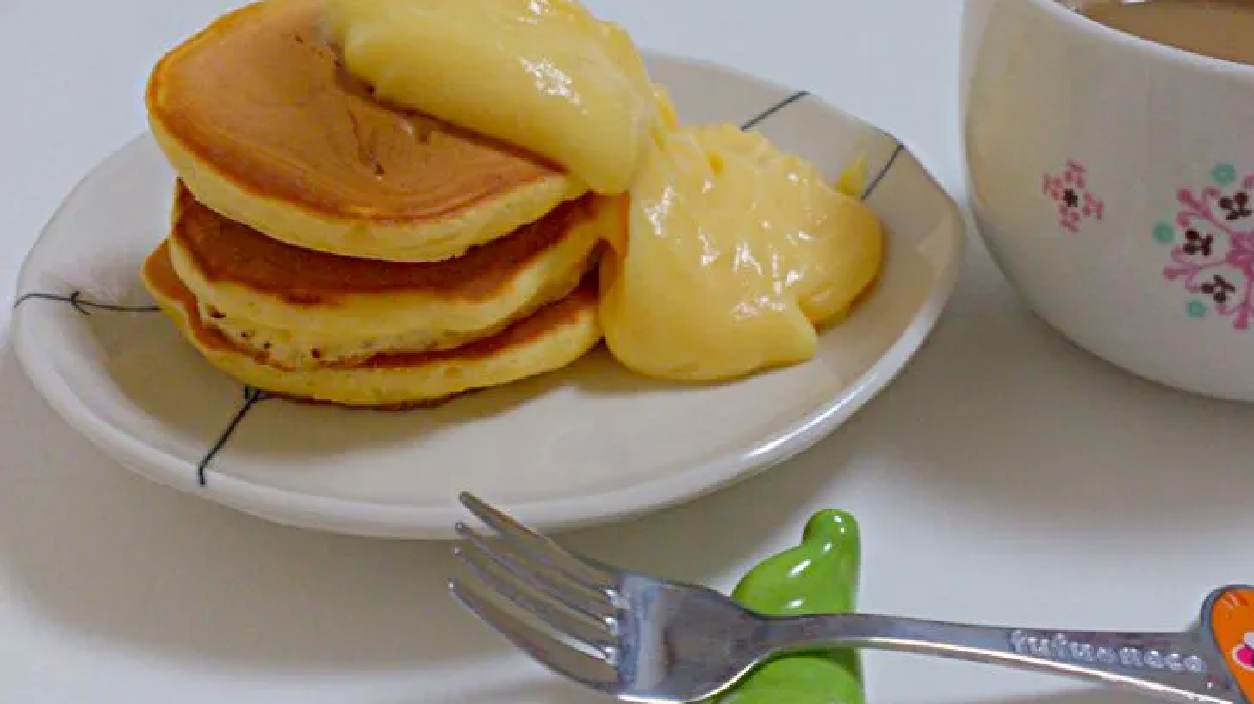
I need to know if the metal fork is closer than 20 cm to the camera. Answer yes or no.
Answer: No
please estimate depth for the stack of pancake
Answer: ~33.2 cm
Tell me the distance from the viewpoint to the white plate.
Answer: ~35.2 cm
